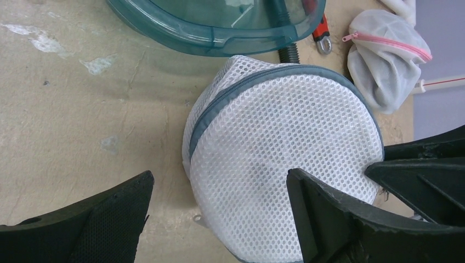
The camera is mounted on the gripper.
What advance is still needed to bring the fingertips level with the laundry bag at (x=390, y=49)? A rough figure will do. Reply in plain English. The laundry bag at (x=390, y=49): 10 inches.
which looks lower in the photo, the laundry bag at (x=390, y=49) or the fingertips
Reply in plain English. In the photo, the fingertips appear lower than the laundry bag at (x=390, y=49).
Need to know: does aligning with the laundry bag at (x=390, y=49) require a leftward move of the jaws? no
